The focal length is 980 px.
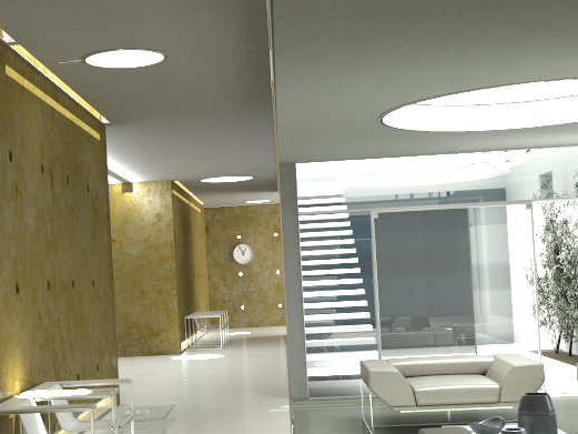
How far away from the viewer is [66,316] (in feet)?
29.1

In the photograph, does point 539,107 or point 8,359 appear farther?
point 539,107

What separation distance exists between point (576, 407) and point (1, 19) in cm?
647

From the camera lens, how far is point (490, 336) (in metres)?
11.2

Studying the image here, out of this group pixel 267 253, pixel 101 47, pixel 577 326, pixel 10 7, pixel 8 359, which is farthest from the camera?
pixel 267 253

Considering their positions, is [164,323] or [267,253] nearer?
[164,323]

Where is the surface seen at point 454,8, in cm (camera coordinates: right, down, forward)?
(80, -101, 494)

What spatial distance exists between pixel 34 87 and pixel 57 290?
179cm

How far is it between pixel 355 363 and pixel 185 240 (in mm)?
10026

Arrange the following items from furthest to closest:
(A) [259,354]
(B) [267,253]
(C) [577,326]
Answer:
(B) [267,253], (A) [259,354], (C) [577,326]

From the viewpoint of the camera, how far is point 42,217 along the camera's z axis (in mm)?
8215

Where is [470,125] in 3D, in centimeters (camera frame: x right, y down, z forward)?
(170, -85, 950)

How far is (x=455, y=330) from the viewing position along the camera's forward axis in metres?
11.2

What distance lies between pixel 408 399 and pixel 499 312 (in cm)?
310

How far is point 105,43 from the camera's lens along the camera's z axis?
7597mm

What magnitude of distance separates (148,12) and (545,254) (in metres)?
8.77

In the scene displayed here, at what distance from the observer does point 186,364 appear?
53.1 ft

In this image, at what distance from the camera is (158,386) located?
42.9ft

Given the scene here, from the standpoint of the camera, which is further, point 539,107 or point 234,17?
point 539,107

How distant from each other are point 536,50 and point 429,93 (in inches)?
52.9

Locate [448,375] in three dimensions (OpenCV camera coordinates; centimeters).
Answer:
(146, 146, 916)

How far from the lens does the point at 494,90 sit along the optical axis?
9033 mm

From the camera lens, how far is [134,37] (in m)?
7.46
